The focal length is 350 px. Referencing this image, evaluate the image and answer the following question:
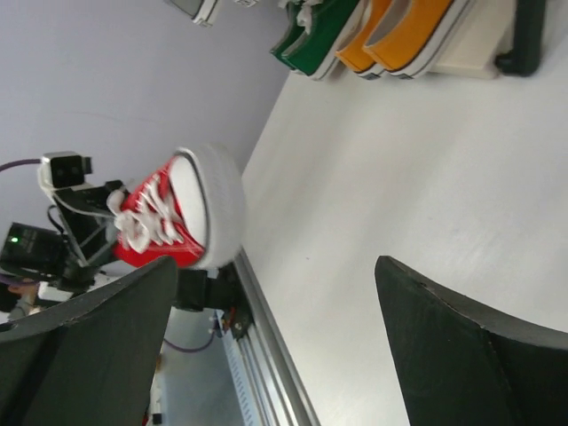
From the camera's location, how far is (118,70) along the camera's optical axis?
71.9cm

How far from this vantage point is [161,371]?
3.404 ft

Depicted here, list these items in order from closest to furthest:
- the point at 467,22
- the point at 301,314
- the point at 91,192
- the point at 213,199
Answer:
the point at 213,199 < the point at 467,22 < the point at 91,192 < the point at 301,314

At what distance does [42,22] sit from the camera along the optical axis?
2.096 feet

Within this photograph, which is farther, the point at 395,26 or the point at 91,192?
the point at 91,192

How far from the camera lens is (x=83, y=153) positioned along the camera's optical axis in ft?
2.552

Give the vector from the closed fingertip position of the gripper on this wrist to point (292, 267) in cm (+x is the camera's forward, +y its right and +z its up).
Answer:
(44.6, 1.8, -6.8)

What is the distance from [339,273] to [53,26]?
691 millimetres

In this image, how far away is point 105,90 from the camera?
0.730 meters

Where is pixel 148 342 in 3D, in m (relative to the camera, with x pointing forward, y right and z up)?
(0.116, -0.045, -0.042)

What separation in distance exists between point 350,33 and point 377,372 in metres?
0.428

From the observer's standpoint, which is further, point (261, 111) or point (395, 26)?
point (261, 111)

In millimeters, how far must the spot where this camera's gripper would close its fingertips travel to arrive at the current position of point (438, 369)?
76

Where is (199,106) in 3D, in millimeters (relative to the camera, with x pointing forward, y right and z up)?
(810, -198, 257)

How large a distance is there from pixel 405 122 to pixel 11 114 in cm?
75.4

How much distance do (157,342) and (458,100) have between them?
404 millimetres

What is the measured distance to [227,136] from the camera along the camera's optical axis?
0.870 metres

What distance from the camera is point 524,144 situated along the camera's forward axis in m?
0.321

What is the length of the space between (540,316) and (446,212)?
0.131 m

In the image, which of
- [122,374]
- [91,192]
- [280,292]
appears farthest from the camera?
[280,292]

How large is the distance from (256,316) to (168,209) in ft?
1.353

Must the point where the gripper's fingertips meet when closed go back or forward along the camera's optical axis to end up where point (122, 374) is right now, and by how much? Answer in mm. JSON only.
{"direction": "back", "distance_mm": 52}

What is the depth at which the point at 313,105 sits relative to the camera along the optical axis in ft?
2.176

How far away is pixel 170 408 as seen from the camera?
0.903 m

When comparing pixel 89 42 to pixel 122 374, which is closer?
pixel 122 374

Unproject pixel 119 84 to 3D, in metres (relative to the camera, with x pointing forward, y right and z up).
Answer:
(0.733, -0.350, 0.279)

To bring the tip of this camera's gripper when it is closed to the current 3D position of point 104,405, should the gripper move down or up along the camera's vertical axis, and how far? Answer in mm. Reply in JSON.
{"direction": "down", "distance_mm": 28}
